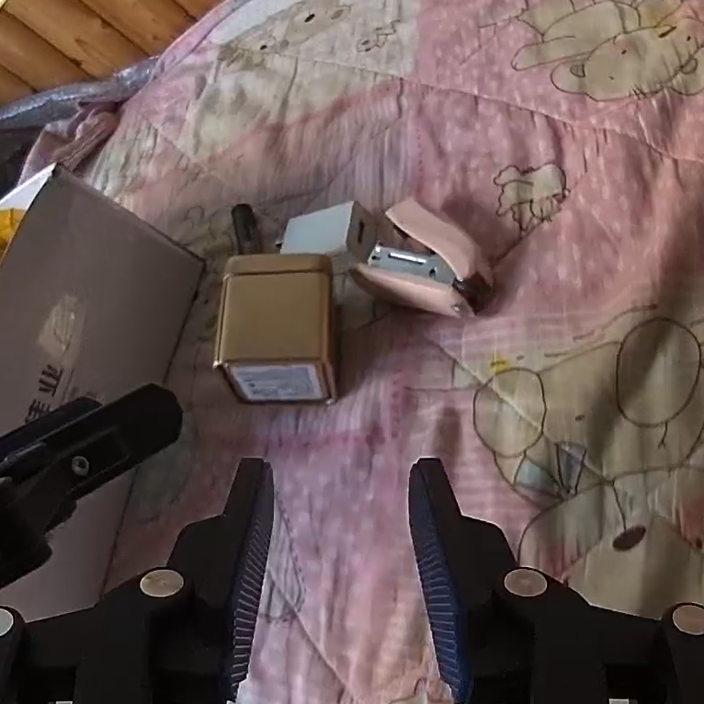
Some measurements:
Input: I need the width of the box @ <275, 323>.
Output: 4.7 cm
